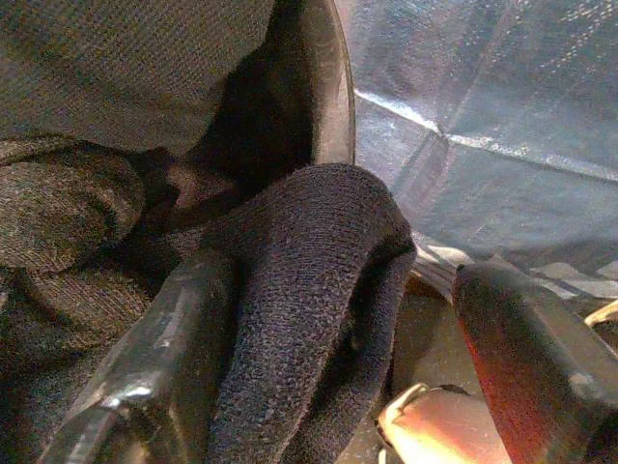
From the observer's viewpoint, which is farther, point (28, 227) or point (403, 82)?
point (403, 82)

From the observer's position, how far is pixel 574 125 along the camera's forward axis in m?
0.29

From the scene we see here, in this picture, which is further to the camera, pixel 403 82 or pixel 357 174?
pixel 403 82

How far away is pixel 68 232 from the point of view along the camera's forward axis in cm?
8.9

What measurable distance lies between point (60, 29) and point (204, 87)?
0.03 metres

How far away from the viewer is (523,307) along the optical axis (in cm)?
7.2

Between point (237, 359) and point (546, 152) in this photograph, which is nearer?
point (237, 359)

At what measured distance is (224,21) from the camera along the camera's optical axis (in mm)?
83

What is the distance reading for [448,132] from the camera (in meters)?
0.34

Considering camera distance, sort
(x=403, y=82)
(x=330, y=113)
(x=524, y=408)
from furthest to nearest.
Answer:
(x=403, y=82), (x=330, y=113), (x=524, y=408)

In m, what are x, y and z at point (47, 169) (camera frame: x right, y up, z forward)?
(-0.061, 0.014, 0.090)

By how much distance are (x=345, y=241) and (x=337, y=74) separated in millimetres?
70

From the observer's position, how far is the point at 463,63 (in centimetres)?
27.6

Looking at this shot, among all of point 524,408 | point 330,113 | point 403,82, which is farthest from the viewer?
point 403,82

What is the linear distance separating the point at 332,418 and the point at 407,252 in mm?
42

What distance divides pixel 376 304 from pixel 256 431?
0.125 ft

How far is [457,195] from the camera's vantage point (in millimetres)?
406

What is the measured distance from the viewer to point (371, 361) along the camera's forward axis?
0.285 ft

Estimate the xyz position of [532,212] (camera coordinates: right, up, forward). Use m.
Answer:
(0.225, 0.020, 0.401)

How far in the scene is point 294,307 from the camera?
7.4 cm

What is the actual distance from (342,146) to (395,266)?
0.136ft

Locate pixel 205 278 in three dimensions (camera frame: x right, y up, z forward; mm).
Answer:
(-22, -10, 81)

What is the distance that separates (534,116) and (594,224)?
0.18 metres
